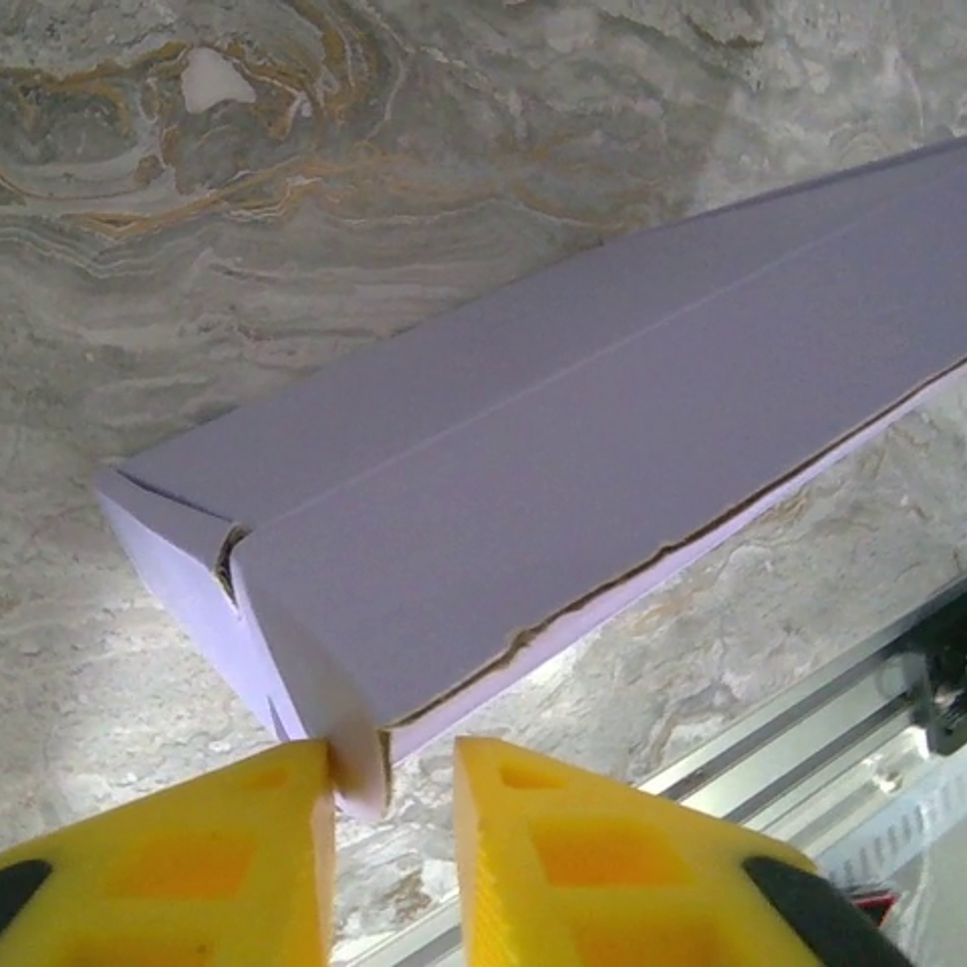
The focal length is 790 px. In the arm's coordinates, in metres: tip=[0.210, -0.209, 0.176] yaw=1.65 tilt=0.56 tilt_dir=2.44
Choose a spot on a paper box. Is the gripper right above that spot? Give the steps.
Paper box: pixel (383, 538)
Spot straight below the gripper: (177, 572)
Error right in the image ~ 0.006 m
Error up in the image ~ 0.027 m
Image right, in the arm's axes = (cos(yaw), sin(yaw)) = (cos(1.65), sin(1.65)) = (-0.079, 0.997)
Image up, in the arm's axes = (-sin(yaw), cos(yaw)) = (-0.997, -0.079)
Move = error right * image right + error up * image up = 0.006 * (-0.079, 0.997) + 0.027 * (-0.997, -0.079) = (-0.027, 0.004) m
Target = tip + move = (0.210, -0.209) + (-0.027, 0.004) = (0.183, -0.205) m
Distance to move = sqrt((-0.027)**2 + 0.004**2) = 0.027 m
Lined up (within 0.02 m)? 0.027 >= 0.02, so no
